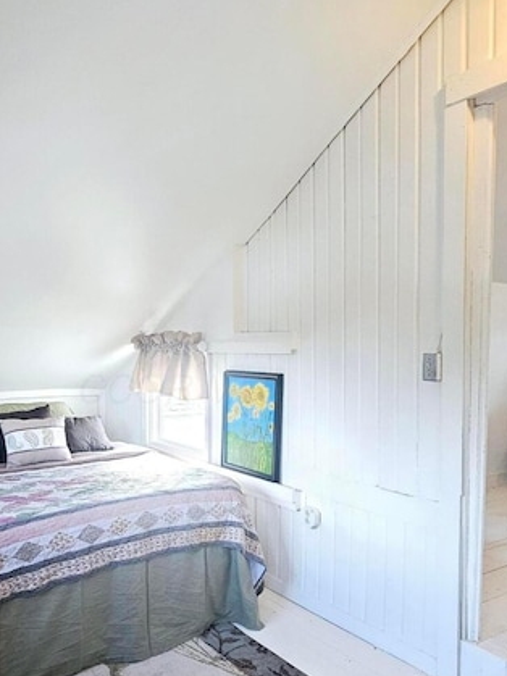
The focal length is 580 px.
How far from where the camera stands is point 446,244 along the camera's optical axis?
233 cm

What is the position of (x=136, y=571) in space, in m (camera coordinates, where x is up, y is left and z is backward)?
(-1.01, 0.51, -2.34)

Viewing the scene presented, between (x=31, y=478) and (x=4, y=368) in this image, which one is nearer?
(x=31, y=478)

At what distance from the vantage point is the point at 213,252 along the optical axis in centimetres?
346

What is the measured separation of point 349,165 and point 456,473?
1.44m

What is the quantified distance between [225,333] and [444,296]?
148 cm

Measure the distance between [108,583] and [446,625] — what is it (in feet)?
4.41

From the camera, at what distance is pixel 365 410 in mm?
2638

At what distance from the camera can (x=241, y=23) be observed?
2.23m

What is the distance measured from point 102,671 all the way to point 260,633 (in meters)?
0.75

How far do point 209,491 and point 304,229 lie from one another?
139cm

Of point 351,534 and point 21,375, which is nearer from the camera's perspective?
point 351,534

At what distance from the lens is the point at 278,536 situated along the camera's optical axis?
119 inches

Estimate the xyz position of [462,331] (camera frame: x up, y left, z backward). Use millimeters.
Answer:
(7, -760, -2282)

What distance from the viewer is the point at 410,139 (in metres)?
2.52

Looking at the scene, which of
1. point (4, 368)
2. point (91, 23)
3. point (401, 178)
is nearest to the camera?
point (91, 23)

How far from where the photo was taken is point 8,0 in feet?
6.07

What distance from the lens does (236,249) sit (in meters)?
3.42

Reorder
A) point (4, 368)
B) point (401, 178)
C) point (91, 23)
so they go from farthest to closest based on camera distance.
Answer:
point (4, 368)
point (401, 178)
point (91, 23)

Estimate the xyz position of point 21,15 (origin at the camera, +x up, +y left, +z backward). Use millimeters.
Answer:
(1045, 769, -1903)

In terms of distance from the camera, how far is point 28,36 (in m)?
1.97

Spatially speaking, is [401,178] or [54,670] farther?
[401,178]

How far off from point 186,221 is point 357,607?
82.4 inches
